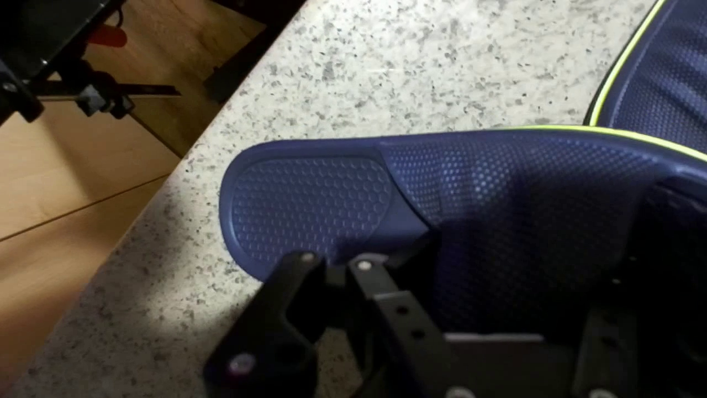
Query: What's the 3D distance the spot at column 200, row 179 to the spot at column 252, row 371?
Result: ~25 centimeters
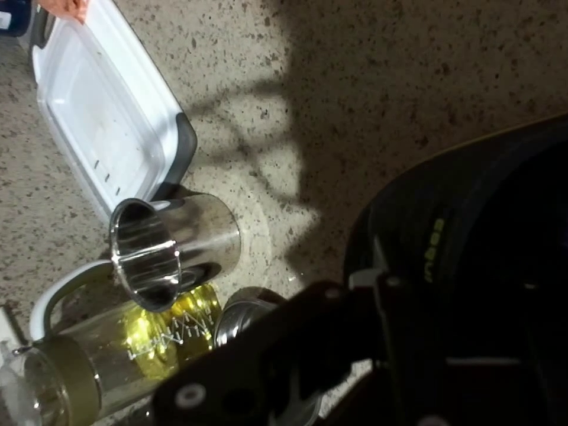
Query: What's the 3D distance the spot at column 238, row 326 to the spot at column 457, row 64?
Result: ~31 centimeters
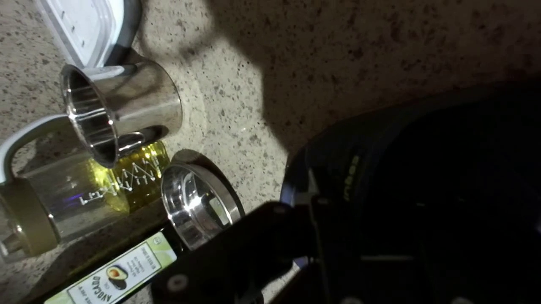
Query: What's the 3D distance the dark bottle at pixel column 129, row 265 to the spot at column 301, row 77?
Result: ~30 centimeters
